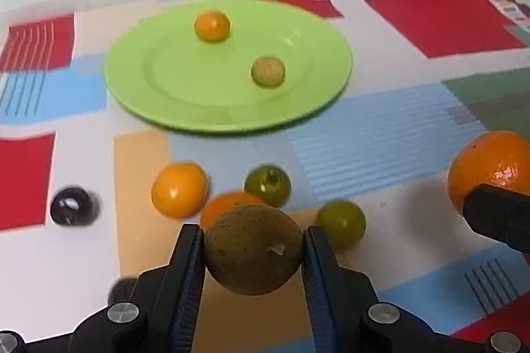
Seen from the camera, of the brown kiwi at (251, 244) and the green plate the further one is the green plate.
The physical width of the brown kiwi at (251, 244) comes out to 2.7 cm.
